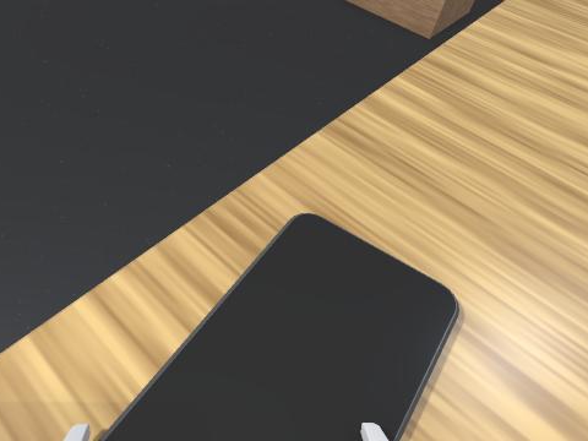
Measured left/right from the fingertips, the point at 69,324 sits 6.0 cm left.
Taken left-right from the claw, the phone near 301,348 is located 2.7 cm right.
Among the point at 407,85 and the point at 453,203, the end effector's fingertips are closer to the point at 453,203.
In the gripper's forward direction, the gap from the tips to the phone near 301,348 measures 2.4 cm.
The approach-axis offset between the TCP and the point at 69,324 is 3.7 cm.
